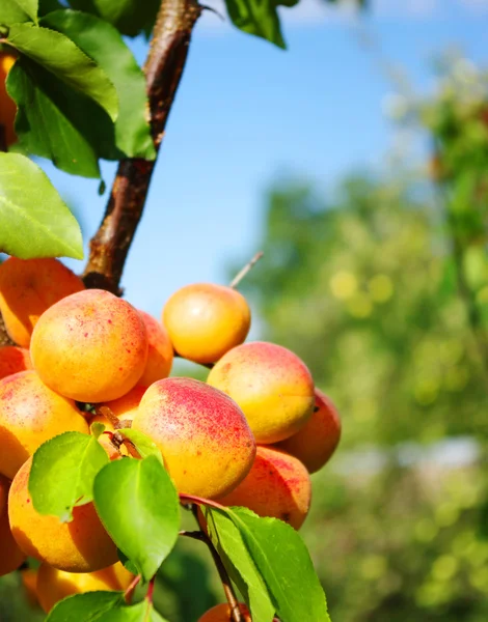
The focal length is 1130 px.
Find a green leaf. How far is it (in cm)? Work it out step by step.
Pixel: (116, 73)
Edges: (78, 11), (155, 157)
Apparent size = √((155 - 78)² + (157 - 11)²) = 165 px
True size ≈ 6.6 cm
Distance = focal length · true size / apparent size = 1130 · 6.6 / 165 = 45.2 cm
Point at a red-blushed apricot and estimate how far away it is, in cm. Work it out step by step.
Pixel: (197, 435)
Edges: (154, 383), (238, 483)
Apparent size = √((238 - 154)² + (483 - 383)²) = 131 px
True size ≈ 4.3 cm
Distance = focal length · true size / apparent size = 1130 · 4.3 / 131 = 37.1 cm
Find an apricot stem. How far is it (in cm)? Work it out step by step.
Pixel: (245, 270)
Edges: (231, 286), (262, 251)
Apparent size = √((262 - 231)² + (286 - 251)²) = 47 px
True size ≈ 2.1 cm
Distance = focal length · true size / apparent size = 1130 · 2.1 / 47 = 50.5 cm
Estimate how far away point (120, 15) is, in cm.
48.8
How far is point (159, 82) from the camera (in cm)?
47.5
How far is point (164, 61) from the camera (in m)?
0.48
